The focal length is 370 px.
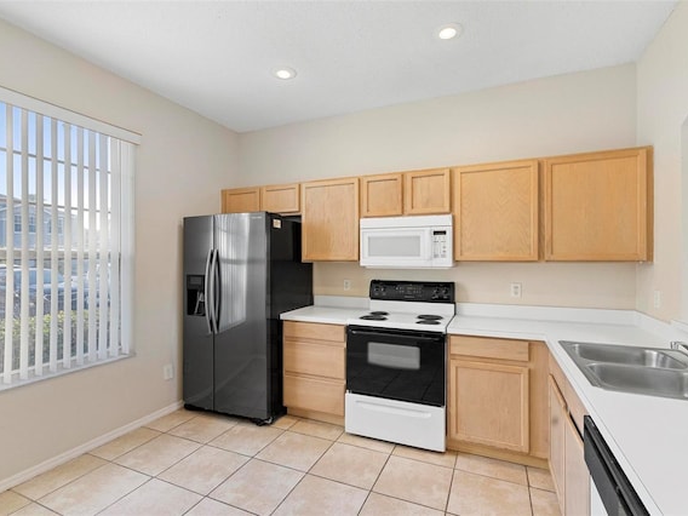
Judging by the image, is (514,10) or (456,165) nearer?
(514,10)

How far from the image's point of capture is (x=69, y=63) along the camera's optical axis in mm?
2519

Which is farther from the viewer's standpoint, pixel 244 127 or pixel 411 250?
pixel 244 127

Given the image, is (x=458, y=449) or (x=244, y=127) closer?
(x=458, y=449)

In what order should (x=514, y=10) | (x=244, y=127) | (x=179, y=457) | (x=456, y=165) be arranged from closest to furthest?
(x=514, y=10) → (x=179, y=457) → (x=456, y=165) → (x=244, y=127)

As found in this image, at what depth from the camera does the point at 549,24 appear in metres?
2.23

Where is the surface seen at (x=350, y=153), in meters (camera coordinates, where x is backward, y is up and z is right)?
(-3.52, 0.99, 0.06)

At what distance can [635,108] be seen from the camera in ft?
8.64

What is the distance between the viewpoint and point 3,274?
2.18 metres

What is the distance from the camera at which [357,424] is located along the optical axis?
9.14 ft

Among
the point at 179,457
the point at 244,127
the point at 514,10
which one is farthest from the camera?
the point at 244,127

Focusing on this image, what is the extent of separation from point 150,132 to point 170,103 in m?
0.37

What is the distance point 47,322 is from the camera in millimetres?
2411

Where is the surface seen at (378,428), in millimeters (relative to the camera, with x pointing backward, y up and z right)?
(-2713, -1242, 253)

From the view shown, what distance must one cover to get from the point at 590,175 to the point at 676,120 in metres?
0.51

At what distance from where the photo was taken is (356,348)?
2797mm

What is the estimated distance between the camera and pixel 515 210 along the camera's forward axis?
265cm

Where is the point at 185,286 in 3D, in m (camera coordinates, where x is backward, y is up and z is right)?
(-3.30, -0.25, -1.40)

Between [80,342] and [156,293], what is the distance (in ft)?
2.16

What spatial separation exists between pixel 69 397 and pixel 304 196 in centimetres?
227

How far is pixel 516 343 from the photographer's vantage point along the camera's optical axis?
7.78 ft

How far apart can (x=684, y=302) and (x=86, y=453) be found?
12.4 ft

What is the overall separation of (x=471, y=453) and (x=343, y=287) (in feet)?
5.56
